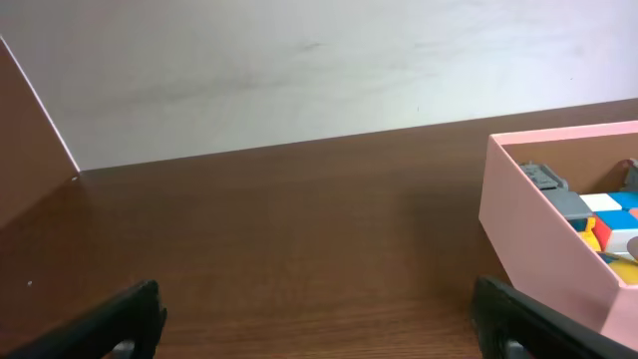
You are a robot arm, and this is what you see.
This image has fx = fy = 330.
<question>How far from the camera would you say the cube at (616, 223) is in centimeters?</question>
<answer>25.9</answer>
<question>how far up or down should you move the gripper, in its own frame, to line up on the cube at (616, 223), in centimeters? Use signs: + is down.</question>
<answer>7.4</answer>
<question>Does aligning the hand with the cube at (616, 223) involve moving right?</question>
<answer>yes</answer>
